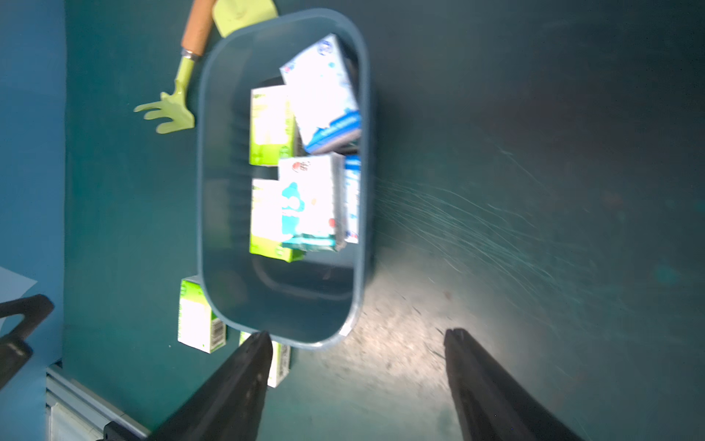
Depth to the box located at <202, 328>, please. Reply in plain English.

Approximately 28.7 centimetres.

Is the tool tip left of the box located at <202, 328>?

no

